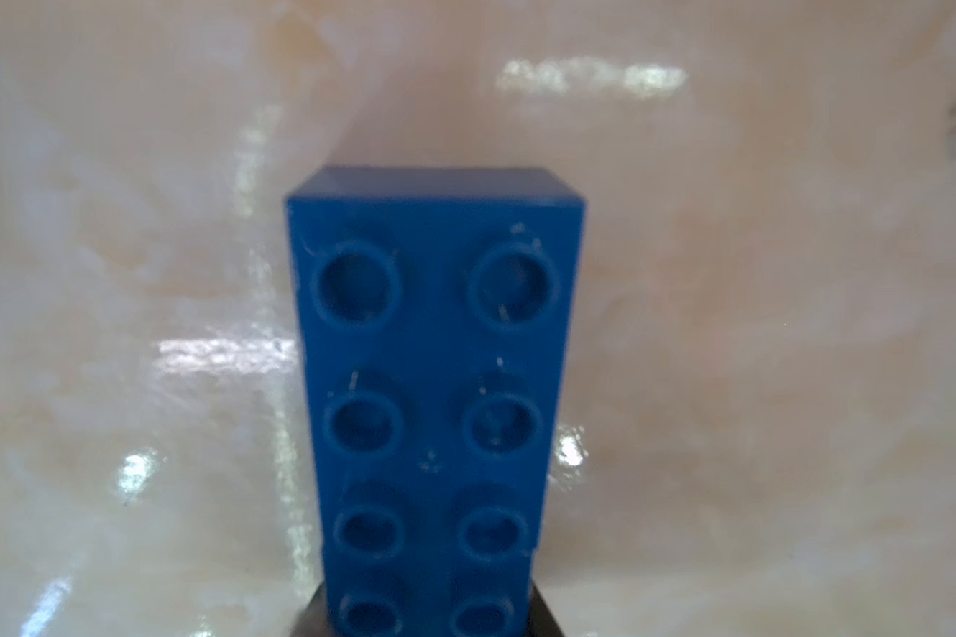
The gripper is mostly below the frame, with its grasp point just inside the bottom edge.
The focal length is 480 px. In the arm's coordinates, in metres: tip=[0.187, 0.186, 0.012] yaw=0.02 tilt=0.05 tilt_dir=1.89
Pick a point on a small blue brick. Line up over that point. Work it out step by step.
Small blue brick: pixel (447, 587)
Spot straight below the gripper: (421, 610)
Error right in the image: about 0.004 m
Error up in the image: about 0.023 m
Image right, in the arm's axes = (cos(yaw), sin(yaw)) = (cos(0.02), sin(0.02)) = (1.000, 0.020)
Image up, in the arm's axes = (-sin(yaw), cos(yaw)) = (-0.020, 1.000)
Move = error right * image right + error up * image up = 0.004 * (1.000, 0.020) + 0.023 * (-0.020, 1.000) = (0.004, 0.023) m
Goal = tip + move = (0.187, 0.186) + (0.004, 0.023) = (0.191, 0.209) m
Length of the move = sqrt(0.004^2 + 0.023^2) = 0.023 m
Already lined up (within 0.02 m)? 0.023 >= 0.02, so no
